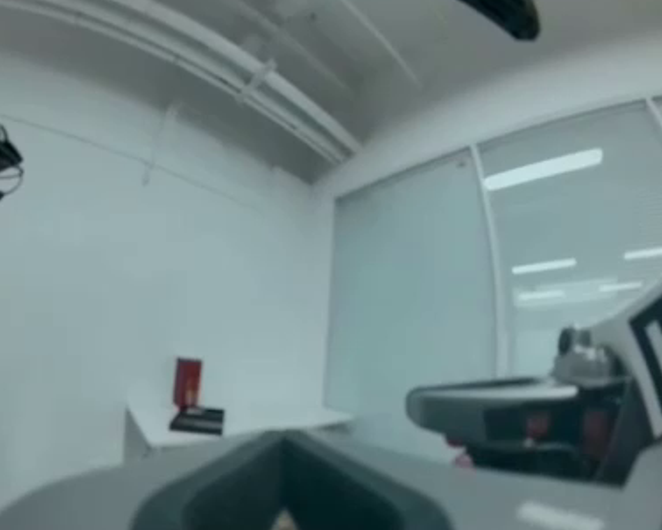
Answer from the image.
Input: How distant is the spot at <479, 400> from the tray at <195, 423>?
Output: approx 1.12 m
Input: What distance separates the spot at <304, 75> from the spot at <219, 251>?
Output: Roughly 1.88 m.
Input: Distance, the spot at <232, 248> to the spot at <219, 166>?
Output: 0.61 m or so.
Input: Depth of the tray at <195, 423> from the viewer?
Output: 0.86 m, roughly.
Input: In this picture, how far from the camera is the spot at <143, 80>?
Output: The camera is 1.38 m from the spot at <143, 80>.
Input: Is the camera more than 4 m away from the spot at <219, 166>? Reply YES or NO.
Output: NO.
